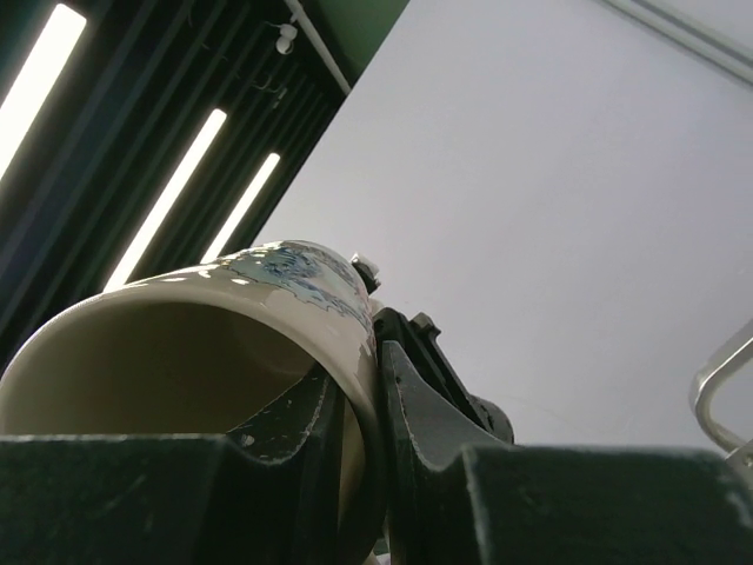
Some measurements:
Looking at the gripper, is the cream mug off to its left or its right?
(A) right
(B) left
Answer: (B) left
